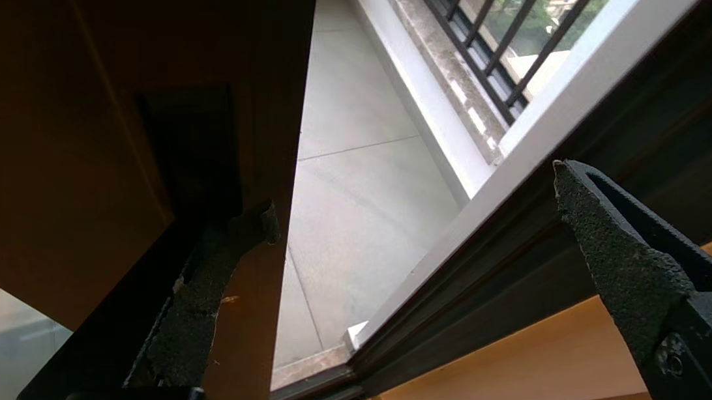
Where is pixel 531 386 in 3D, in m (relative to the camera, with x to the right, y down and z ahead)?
(0.221, 0.234, 0.516)

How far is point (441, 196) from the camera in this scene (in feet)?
4.86

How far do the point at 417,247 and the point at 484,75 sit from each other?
0.61 metres

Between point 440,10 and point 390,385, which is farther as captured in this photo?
point 440,10

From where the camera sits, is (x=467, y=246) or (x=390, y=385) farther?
(x=390, y=385)

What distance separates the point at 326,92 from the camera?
5.122ft

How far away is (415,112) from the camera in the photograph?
5.164 ft

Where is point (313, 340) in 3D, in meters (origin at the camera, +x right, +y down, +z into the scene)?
(-0.115, 0.389, 1.165)

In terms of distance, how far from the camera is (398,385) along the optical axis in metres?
0.89

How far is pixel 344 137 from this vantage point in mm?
1492

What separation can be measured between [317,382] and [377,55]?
4.106 feet

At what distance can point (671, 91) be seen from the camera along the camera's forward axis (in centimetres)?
25.7

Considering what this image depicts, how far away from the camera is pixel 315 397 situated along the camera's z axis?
1.08 m

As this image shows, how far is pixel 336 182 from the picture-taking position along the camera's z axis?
1.40m

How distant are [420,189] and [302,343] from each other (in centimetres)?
65.1

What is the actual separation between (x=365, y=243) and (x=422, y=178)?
33.8cm

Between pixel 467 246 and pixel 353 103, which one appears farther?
pixel 353 103

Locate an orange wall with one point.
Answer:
(535,362)
